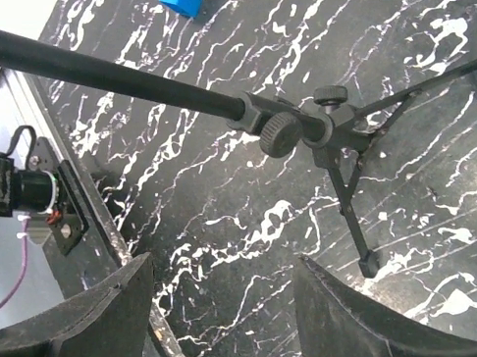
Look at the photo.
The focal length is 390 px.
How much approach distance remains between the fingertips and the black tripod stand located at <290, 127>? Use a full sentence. The remaining forward travel before the fingers are even with the black tripod stand is 9.0 cm.
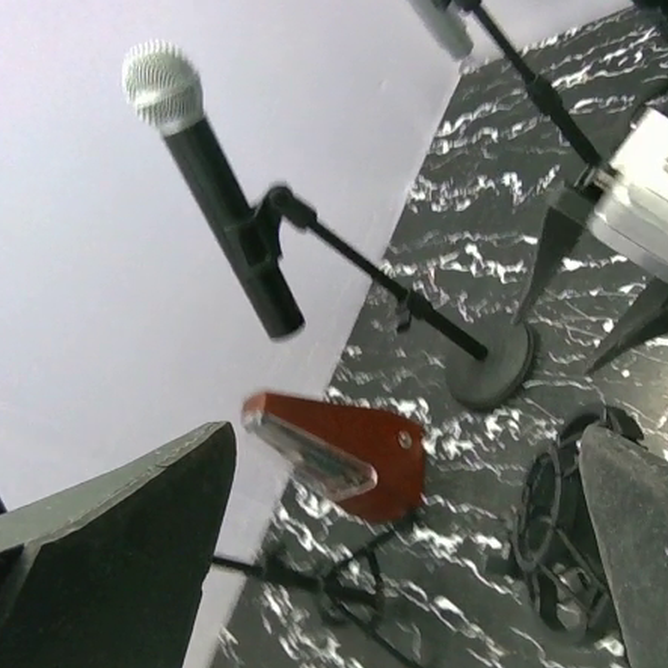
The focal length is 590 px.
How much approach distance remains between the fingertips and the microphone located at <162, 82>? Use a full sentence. The remaining forward travel before the fingers are even with the microphone located at <162, 82> is 30.9 cm.
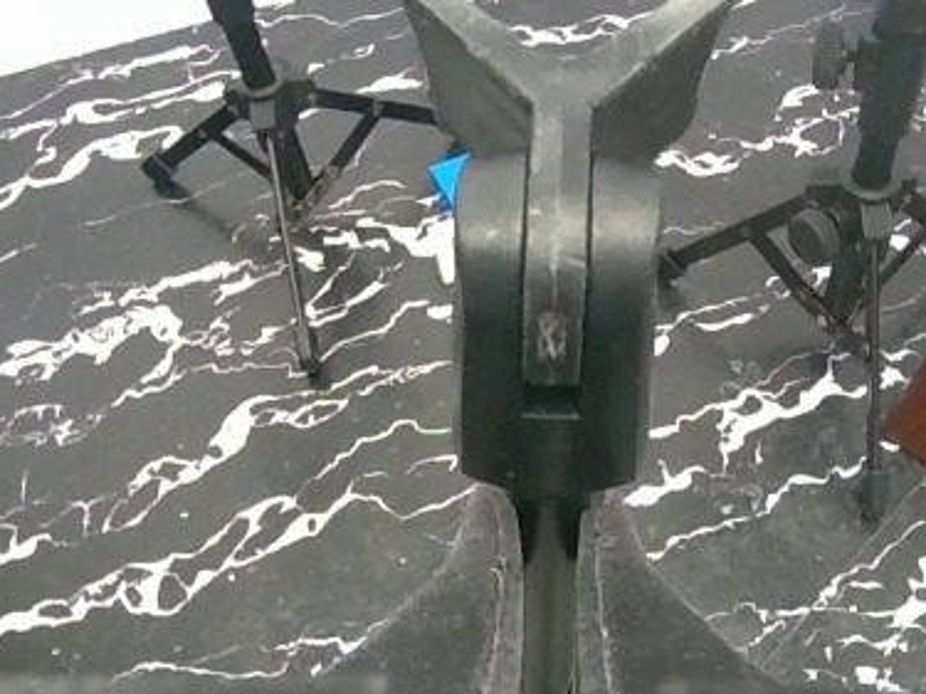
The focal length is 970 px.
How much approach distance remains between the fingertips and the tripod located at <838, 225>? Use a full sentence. The remaining forward travel before the fingers are even with the tripod located at <838, 225> is 20.2 cm.
